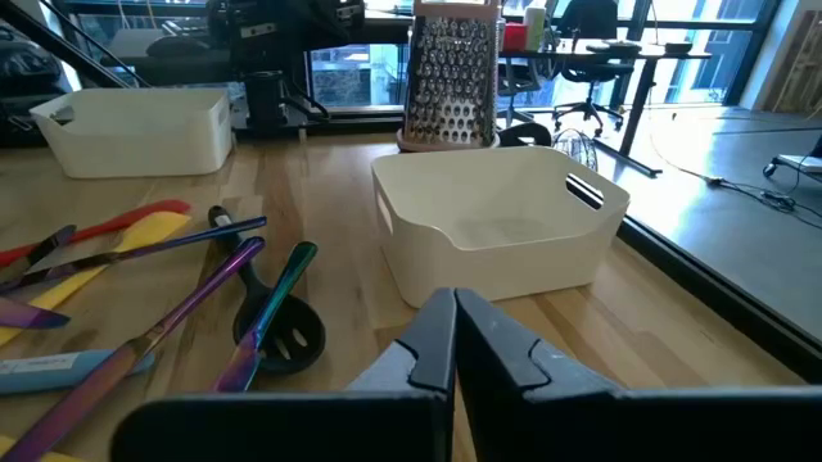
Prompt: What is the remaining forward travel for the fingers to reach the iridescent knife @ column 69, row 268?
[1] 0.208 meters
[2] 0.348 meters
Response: 1

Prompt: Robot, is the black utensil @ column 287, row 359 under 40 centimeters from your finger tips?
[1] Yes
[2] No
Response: 1

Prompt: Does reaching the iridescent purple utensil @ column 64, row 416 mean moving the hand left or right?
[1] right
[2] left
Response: 2

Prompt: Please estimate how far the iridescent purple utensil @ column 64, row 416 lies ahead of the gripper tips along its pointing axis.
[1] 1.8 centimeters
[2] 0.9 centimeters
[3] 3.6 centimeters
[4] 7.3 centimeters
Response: 4

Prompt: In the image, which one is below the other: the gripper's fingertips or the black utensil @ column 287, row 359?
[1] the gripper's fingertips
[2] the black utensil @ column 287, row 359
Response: 2

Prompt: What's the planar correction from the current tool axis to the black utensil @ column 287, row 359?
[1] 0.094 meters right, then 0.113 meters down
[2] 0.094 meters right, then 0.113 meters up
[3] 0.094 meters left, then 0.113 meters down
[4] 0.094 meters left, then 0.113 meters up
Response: 3

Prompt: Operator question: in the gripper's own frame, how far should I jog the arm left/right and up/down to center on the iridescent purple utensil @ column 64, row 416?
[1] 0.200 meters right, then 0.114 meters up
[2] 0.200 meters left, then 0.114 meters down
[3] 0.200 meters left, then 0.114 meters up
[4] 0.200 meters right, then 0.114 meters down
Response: 2

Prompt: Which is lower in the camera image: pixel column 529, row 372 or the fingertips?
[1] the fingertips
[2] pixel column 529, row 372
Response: 2

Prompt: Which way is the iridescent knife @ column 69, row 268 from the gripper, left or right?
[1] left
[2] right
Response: 1

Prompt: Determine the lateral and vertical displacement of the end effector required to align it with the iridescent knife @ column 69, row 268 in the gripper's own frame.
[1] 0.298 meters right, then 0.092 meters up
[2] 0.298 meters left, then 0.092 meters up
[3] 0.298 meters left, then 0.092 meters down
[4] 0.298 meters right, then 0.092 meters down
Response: 3

